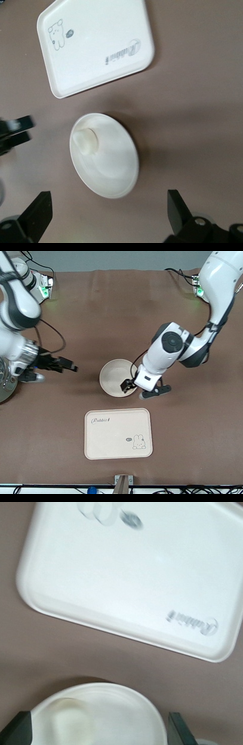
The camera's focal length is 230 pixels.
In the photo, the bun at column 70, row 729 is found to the left of the gripper.
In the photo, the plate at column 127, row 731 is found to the right of the gripper.
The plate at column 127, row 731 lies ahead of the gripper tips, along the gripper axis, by 13.2 cm.
